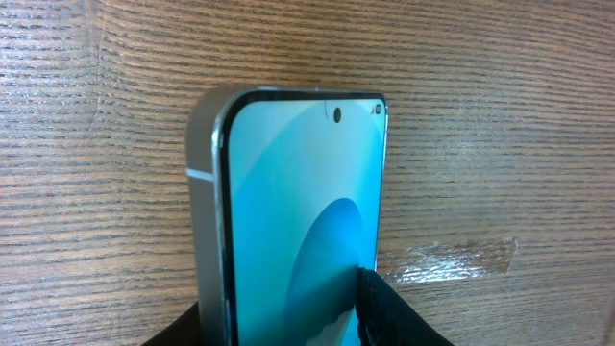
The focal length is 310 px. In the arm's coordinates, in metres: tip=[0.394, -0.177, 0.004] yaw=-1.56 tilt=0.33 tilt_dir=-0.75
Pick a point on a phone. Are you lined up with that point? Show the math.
Phone: pixel (286, 144)
Spot straight below the gripper: (305, 284)
Error right in the image ≈ -0.011 m
Error up in the image ≈ 0.046 m
Image right, in the arm's axes = (cos(yaw), sin(yaw)) = (cos(-1.56), sin(-1.56)) = (0.011, -1.000)
Image up, in the arm's axes = (-sin(yaw), cos(yaw)) = (1.000, 0.011)
Move = error right × image right + error up × image up = -0.011 × (0.011, -1.000) + 0.046 × (1.000, 0.011) = (0.046, 0.012) m
Target = tip + move = (0.394, -0.177) + (0.046, 0.012) = (0.440, -0.165) m
Distance to move = √(0.046² + 0.012²) = 0.048 m
Lined up (within 0.02 m)? 0.048 ≥ 0.02, so no
